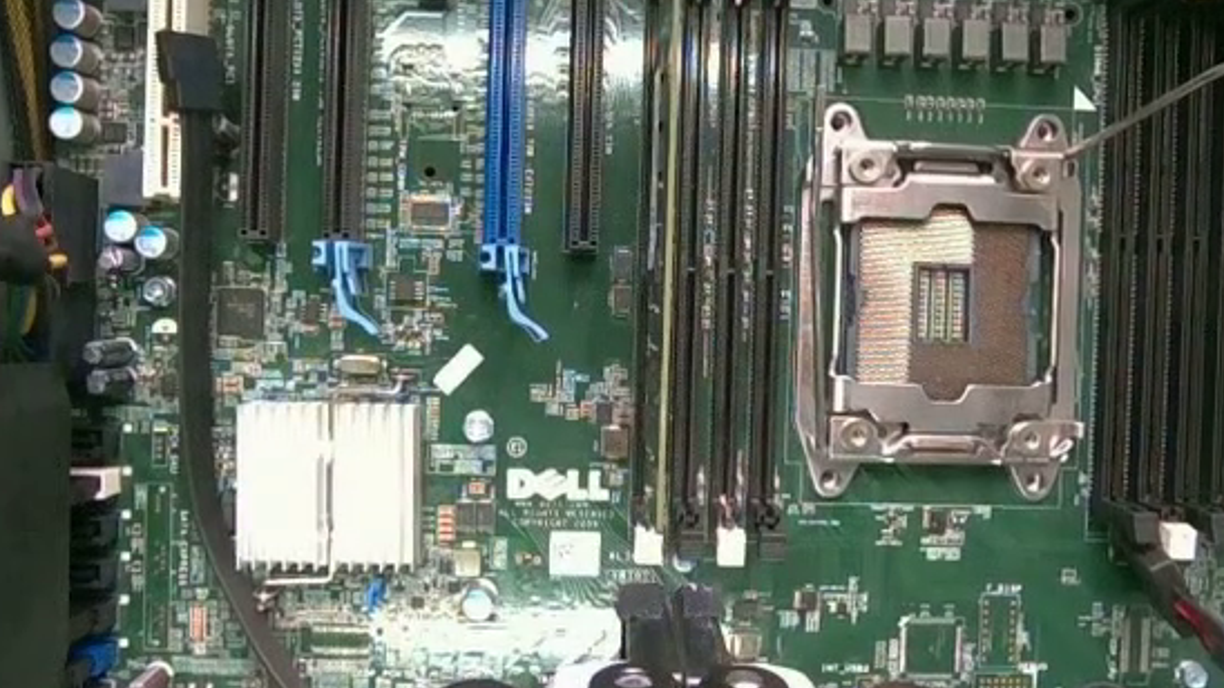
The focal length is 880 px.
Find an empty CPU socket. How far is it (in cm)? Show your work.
Pixel: (943, 300)
Edges: (937, 462), (940, 145)
Apparent size = √((940 - 937)² + (462 - 145)²) = 317 px
Actual size ≈ 8.3 cm
Depth = focal length · actual size / apparent size = 880 · 8.3 / 317 = 23.0 cm
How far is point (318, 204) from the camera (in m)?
0.227
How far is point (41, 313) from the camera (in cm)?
19.3
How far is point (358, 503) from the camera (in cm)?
22.0
